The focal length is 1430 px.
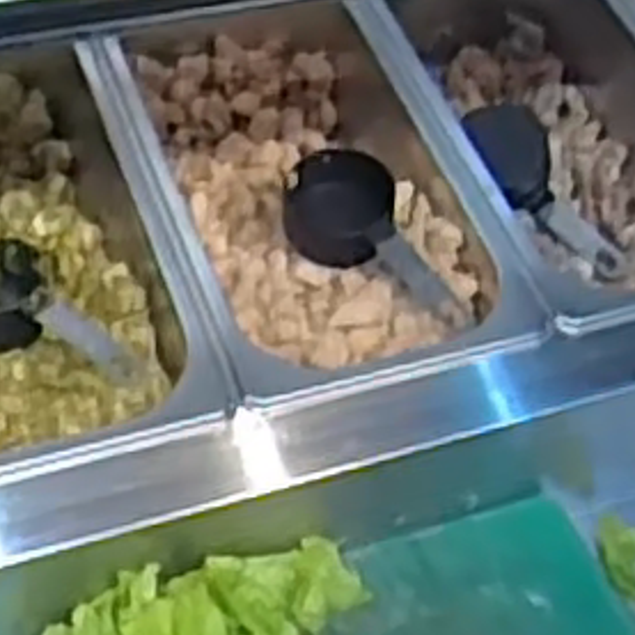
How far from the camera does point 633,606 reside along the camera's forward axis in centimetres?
77.5

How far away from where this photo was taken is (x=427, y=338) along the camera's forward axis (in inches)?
29.94

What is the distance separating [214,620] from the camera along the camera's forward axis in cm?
66.8

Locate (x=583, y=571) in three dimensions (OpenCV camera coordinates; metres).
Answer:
(0.136, 0.129, 0.744)

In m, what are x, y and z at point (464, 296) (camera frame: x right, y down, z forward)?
(0.081, -0.012, 0.791)

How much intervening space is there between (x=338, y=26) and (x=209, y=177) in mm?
138

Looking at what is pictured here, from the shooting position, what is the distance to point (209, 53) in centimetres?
91.0

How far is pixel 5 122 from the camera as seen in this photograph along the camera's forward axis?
86.1cm

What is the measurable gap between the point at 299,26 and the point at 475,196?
7.49 inches

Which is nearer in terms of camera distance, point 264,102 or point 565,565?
point 565,565

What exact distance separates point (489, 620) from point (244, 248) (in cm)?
24.5

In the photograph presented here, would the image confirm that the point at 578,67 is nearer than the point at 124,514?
No

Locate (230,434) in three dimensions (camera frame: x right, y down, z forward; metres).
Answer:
(-0.042, 0.056, 0.696)

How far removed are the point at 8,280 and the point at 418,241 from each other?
23.1 centimetres

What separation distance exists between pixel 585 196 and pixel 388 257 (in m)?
0.19

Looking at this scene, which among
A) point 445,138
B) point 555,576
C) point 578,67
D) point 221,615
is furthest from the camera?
point 578,67

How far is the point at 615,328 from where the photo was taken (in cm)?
75.0

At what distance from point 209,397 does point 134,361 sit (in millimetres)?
61

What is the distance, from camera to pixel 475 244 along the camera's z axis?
79.6 centimetres

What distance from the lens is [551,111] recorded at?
38.13 inches

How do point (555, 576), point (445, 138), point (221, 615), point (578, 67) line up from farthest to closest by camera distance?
point (578, 67) → point (445, 138) → point (555, 576) → point (221, 615)

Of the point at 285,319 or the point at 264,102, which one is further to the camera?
the point at 264,102

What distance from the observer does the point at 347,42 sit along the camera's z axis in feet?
3.01
